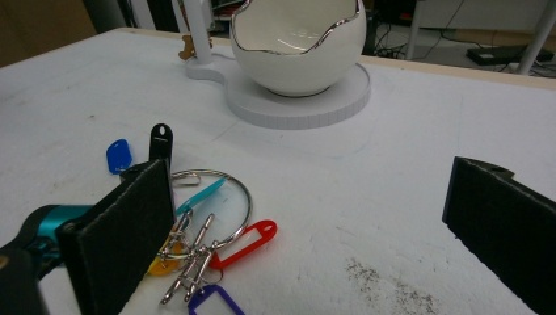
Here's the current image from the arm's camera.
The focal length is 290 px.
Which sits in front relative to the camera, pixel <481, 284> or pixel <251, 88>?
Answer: Pixel <481, 284>.
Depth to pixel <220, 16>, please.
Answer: ~267cm.
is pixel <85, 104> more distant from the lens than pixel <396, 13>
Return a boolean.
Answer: False
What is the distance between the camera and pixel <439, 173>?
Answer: ~22cm.
